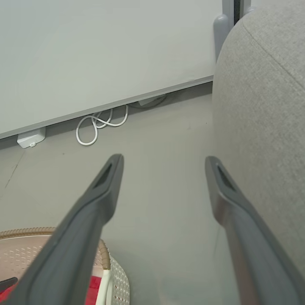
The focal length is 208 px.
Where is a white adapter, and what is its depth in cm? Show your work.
Location: (30, 137)
Endpoints: (17, 142), (45, 135)
Size in pixels = √((45 − 17)² + (142 − 135)²) = 29 px
Actual size ≈ 9.9 cm
Distance from the camera = focal length × actual size / size in pixels = 208 × 9.9 / 29 = 71.0 cm
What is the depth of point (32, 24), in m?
0.489
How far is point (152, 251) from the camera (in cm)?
42.7
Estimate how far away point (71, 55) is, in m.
0.555
